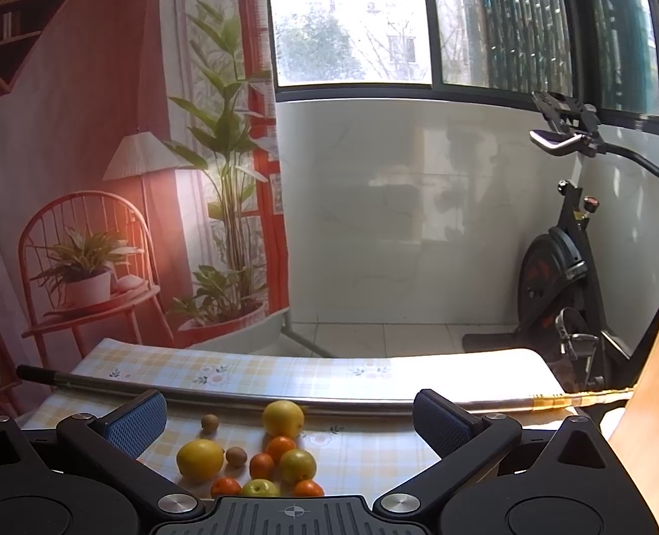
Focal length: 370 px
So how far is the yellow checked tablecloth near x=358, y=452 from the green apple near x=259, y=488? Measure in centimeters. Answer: Just about 15.6 centimeters.
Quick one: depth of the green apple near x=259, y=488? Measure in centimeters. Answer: Close to 37.1 centimeters.
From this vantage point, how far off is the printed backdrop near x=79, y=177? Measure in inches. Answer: It's about 33.5 inches away.
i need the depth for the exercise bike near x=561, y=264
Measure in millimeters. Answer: Around 1117 millimeters.
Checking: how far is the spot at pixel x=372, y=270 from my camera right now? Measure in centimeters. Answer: I'd estimate 163.3 centimeters.
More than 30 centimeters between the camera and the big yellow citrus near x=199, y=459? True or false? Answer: True.
